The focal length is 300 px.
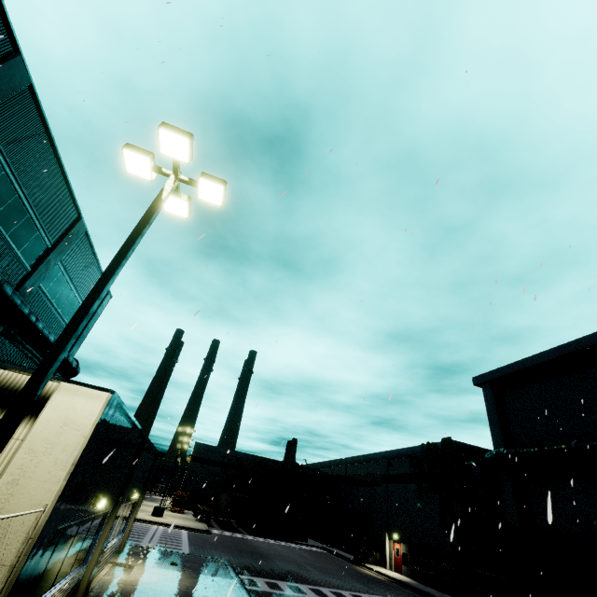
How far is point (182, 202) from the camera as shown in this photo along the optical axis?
7.97 m

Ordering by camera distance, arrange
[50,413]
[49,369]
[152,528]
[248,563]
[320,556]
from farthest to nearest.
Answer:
[320,556], [152,528], [248,563], [50,413], [49,369]

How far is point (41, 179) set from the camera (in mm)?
13477

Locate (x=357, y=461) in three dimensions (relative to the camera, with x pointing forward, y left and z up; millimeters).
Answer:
(41688, -8272, -22733)

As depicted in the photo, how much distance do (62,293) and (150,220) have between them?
1608cm

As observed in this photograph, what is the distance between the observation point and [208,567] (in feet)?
56.1

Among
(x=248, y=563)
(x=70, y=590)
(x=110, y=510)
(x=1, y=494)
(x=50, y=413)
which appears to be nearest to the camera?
(x=1, y=494)

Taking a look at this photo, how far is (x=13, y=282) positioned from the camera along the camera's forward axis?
13805mm

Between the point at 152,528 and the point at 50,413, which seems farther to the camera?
the point at 152,528

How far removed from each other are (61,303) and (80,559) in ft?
45.9

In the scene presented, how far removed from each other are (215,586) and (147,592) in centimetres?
373

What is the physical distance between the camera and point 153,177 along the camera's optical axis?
7.51 metres

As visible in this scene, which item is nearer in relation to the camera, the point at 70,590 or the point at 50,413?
the point at 50,413

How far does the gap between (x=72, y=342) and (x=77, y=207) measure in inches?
598

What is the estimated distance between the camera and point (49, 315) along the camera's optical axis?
56.7 feet

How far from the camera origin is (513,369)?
77.2ft

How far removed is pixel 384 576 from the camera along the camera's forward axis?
1065 inches

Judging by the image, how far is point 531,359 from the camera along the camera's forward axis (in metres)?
22.4

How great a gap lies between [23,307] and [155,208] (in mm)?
11448

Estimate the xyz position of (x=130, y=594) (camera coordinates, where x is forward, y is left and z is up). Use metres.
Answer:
(11.05, 6.23, -10.96)

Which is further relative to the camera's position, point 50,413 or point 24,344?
point 24,344

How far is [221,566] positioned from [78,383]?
61.2 feet

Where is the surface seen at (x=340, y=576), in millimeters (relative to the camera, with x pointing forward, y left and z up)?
(23469, -3264, -21892)
